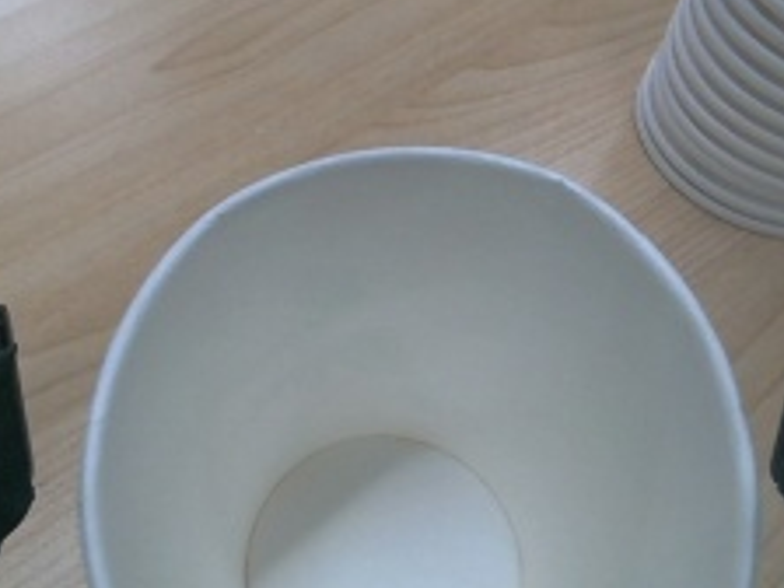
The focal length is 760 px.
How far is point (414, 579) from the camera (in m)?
0.148
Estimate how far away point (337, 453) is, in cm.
16.0
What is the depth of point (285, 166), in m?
0.195
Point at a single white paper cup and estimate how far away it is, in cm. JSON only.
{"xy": [407, 463], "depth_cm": 15.9}
